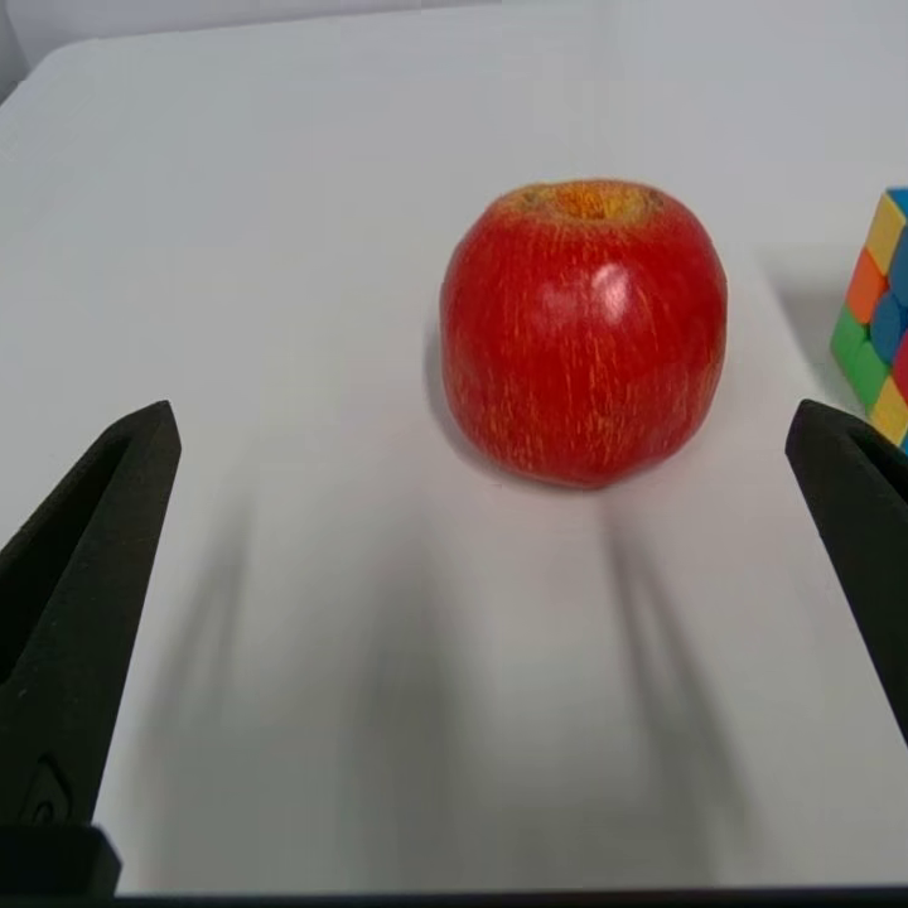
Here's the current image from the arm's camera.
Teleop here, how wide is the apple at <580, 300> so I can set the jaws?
Around 7.2 centimetres, I'd say.
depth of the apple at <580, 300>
Maybe 18.9 centimetres.
